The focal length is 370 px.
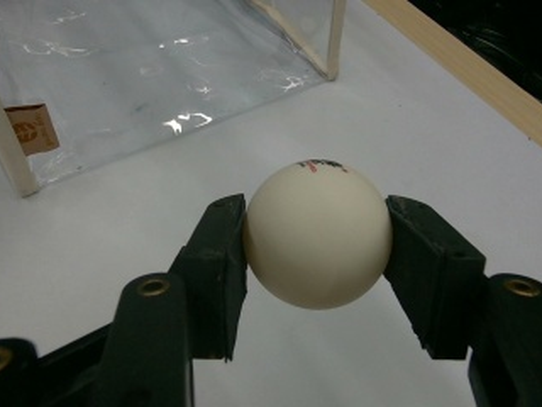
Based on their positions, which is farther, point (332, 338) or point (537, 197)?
point (537, 197)

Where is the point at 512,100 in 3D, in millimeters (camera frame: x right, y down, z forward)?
(251, -106, 370)

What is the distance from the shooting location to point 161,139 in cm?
25.7

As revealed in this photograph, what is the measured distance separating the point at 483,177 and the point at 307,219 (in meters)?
0.259

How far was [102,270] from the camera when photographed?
0.664 feet

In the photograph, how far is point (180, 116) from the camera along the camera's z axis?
272mm

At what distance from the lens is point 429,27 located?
0.426m

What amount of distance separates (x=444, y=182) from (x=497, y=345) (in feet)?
0.772

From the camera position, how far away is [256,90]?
297 mm

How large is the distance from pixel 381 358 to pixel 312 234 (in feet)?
0.505

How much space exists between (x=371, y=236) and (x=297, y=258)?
0.016 metres

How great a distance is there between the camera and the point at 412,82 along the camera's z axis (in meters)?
0.331

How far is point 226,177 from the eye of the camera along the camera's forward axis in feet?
0.809

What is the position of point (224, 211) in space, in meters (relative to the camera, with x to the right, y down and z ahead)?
(-0.011, 0.002, 0.089)

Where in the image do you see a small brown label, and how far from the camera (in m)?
(31, 128), 0.194 m

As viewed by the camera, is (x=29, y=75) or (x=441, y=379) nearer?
(x=441, y=379)

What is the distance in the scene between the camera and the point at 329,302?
82mm

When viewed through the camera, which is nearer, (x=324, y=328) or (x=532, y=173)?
(x=324, y=328)

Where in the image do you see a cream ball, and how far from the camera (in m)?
(319, 233), 0.072 m
